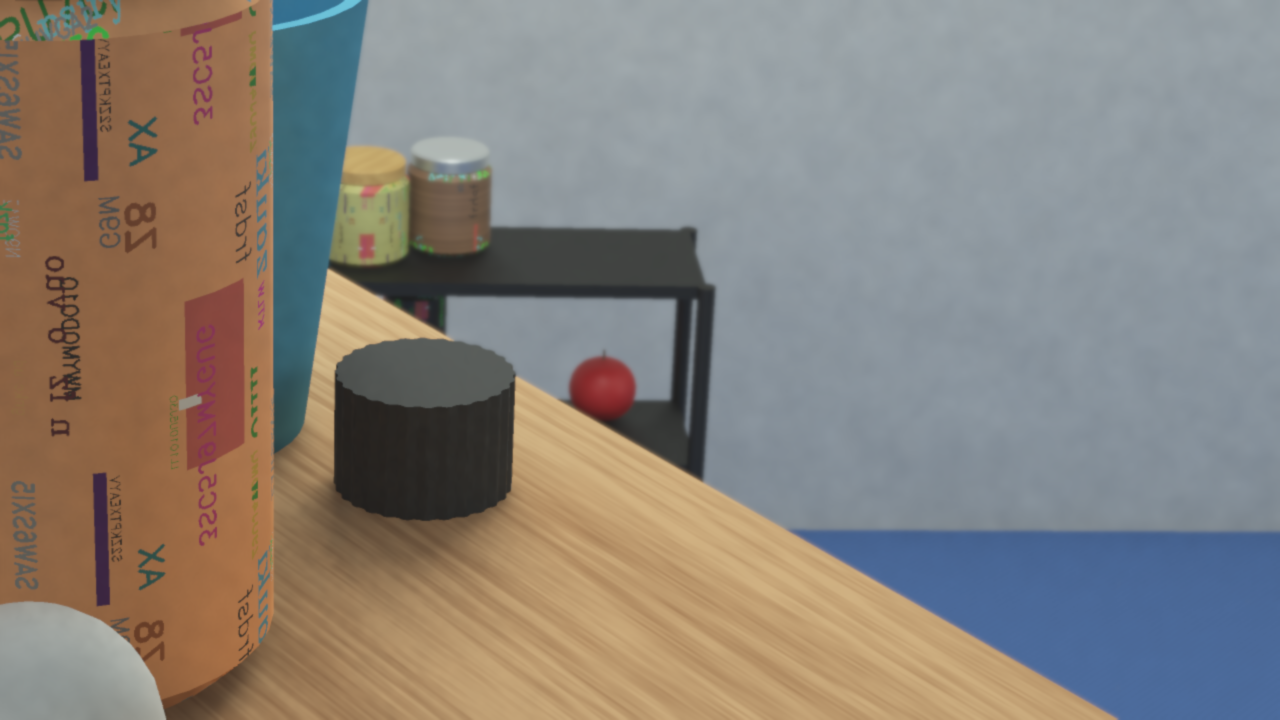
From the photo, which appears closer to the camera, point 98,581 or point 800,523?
point 98,581

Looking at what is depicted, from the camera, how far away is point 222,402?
0.463m

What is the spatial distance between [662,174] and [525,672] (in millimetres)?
3100

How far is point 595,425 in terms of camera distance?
60.4 cm

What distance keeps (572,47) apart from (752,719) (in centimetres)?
305.7

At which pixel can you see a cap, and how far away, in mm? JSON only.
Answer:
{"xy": [423, 428], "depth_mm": 548}

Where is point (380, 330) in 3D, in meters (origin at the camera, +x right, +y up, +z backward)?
(-0.061, 0.007, -0.649)

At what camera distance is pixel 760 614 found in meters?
0.526

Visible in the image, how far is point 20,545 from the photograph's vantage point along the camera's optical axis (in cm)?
45.3

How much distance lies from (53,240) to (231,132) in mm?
35

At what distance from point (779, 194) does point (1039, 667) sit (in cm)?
70.1

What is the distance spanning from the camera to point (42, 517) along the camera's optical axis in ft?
1.481

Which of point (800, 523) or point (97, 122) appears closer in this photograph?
point (97, 122)

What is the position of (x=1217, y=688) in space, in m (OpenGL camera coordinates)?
(0.724, -0.412, -3.443)

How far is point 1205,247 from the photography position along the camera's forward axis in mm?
3697

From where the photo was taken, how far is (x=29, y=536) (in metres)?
0.453

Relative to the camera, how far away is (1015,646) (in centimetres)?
351.9

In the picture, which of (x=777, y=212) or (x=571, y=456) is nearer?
(x=571, y=456)
